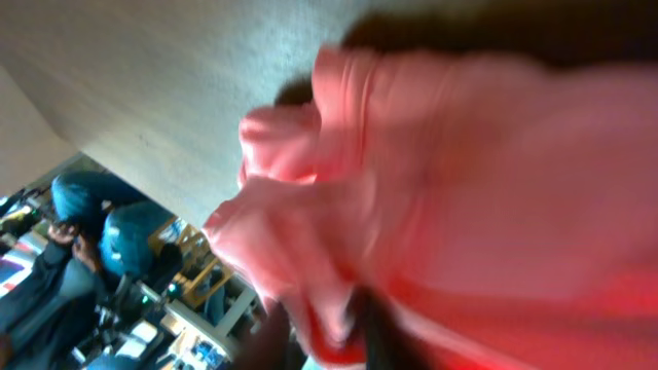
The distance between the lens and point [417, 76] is 10.7 centimeters.
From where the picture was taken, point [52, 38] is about 26.6 centimeters away.
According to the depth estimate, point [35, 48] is 30.1 centimeters from the camera.
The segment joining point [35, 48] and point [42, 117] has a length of 21.1 centimeters.
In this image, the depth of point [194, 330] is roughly 134.7 centimeters.
